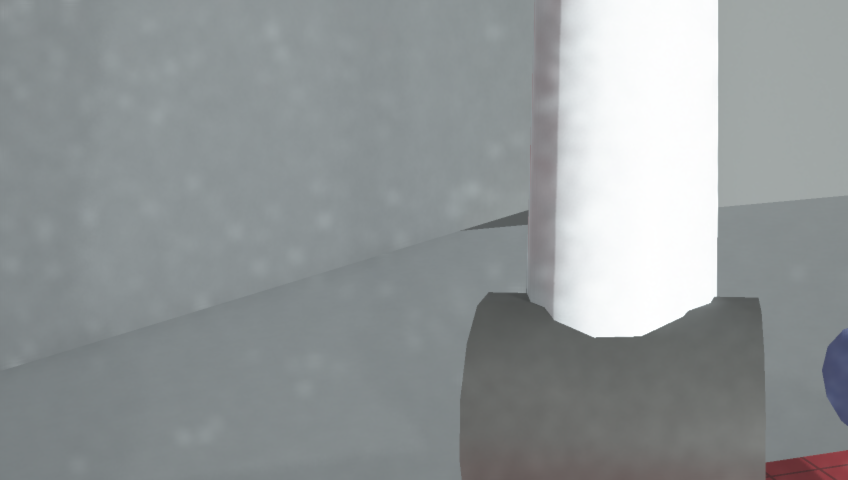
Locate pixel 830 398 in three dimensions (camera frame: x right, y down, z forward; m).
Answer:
(0.210, 0.082, 0.512)

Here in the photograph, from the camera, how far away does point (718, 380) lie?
279mm

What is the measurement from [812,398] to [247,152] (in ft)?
7.262

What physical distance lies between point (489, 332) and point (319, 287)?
363.1 centimetres

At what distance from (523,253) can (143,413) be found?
2111 millimetres

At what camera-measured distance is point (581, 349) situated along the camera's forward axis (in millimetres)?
293

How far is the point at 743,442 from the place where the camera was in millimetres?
273

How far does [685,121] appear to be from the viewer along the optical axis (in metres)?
0.305

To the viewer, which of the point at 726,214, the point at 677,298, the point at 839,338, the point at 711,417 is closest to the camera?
the point at 711,417

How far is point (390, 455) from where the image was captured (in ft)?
7.479

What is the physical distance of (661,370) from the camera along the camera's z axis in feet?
0.932

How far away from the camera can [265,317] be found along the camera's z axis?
3.509 meters

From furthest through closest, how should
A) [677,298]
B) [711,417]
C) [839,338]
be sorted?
[839,338]
[677,298]
[711,417]

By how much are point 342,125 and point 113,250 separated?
1214 millimetres

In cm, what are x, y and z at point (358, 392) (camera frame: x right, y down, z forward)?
(-17.9, 41.6, 270.4)

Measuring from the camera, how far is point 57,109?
3.133m

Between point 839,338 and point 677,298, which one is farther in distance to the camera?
point 839,338

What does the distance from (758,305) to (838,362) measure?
0.235 metres

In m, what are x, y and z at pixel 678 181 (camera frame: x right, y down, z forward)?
(0.077, -0.018, 0.302)

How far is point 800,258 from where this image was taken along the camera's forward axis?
3982 millimetres

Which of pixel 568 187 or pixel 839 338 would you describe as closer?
pixel 568 187

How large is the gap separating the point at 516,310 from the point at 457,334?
289.4 centimetres

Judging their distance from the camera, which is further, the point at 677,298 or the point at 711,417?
the point at 677,298
